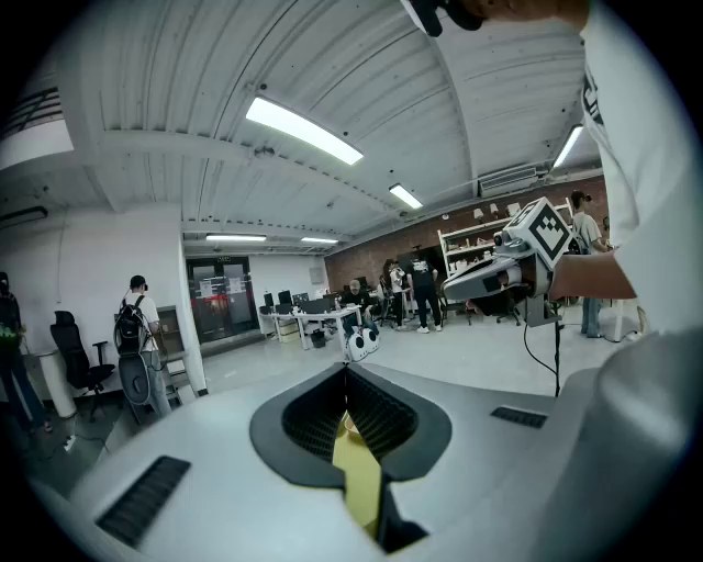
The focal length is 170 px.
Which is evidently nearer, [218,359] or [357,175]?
[357,175]

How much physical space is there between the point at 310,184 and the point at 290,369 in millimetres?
2926

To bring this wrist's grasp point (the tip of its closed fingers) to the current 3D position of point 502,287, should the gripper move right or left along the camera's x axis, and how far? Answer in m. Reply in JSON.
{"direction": "right", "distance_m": 0.181}

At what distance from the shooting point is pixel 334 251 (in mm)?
5865

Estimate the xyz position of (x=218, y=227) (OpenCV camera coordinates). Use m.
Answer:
(-2.448, -1.034, 2.559)

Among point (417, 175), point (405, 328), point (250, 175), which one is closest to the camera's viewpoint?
point (250, 175)

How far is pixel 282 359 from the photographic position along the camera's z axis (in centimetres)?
274.4

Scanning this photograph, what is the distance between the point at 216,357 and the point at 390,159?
5187 millimetres

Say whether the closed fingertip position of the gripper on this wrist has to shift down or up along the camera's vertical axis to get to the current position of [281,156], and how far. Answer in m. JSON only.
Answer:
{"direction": "up", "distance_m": 1.574}

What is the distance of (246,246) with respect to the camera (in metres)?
4.079

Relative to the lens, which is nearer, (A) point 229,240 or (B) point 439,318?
(B) point 439,318

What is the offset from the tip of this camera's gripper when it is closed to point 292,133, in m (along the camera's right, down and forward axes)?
(-0.433, -1.203, 0.868)

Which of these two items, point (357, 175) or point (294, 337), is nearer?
point (357, 175)

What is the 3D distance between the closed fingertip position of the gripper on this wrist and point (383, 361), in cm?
229.8

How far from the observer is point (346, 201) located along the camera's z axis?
3187 mm

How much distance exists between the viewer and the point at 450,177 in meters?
2.636

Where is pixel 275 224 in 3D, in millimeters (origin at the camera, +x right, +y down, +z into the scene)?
(-1651, -1317, 3451)

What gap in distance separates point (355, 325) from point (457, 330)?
69.99 inches

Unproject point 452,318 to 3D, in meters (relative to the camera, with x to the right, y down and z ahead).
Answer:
(2.189, 0.771, 3.112)

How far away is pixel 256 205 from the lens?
8.315ft

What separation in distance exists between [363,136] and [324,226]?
2.823m

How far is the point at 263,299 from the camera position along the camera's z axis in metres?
4.621

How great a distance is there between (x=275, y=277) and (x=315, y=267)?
162.9 centimetres

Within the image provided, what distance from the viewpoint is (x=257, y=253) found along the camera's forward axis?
14.206 ft

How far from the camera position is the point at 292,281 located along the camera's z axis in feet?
17.751

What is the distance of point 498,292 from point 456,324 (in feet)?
10.892

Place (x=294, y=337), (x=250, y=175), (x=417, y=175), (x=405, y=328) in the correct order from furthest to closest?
(x=294, y=337), (x=405, y=328), (x=417, y=175), (x=250, y=175)
